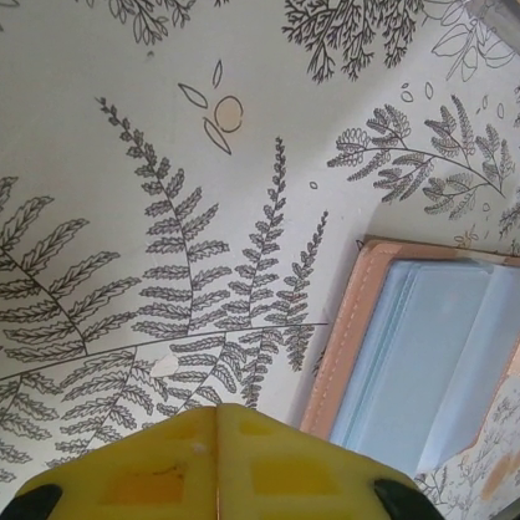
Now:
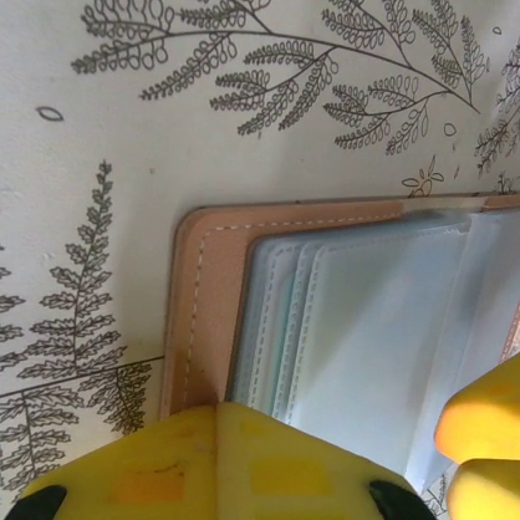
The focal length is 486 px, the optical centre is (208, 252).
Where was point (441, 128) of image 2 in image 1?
[481, 206]
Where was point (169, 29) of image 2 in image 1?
[366, 147]
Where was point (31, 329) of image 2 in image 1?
[276, 293]
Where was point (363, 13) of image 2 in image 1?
[451, 138]
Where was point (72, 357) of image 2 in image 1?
[286, 314]
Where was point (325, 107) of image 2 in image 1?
[423, 189]
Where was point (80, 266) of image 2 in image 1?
[302, 263]
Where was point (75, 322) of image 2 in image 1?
[292, 294]
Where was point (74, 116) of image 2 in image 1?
[321, 187]
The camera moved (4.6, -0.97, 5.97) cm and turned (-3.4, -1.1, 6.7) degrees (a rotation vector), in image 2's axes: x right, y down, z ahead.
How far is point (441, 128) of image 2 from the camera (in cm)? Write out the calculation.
Same point in image 1: (481, 206)
Lens distortion: small
Corrected for the turn = (481, 206) rotated by (3.4, 1.1, -6.7) degrees = (487, 143)
Shift in x = 487 - 441 = 46 px
Pixels from centre = 487 - 208 = 279 px
Depth = (focal length × move right - pixels from centre × move ahead) / shift = (486 × 4.6 - 279 × 5.97) / 46 = (2235.6 - 1665.63) / 46 = 569.97 / 46 = 12.4 cm
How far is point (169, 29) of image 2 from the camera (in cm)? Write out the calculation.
Same point in image 1: (366, 147)
Lens distortion: small
Corrected for the turn = (366, 147) rotated by (3.4, 1.1, -6.7) degrees = (364, 97)
Shift in x = 364 - 169 = 195 px
Pixels from centre = 364 - 208 = 156 px
Depth = (focal length × move right - pixels from centre × move ahead) / shift = (486 × 4.6 - 156 × 5.97) / 195 = (2235.6 - 931.32) / 195 = 1304.28 / 195 = 6.7 cm
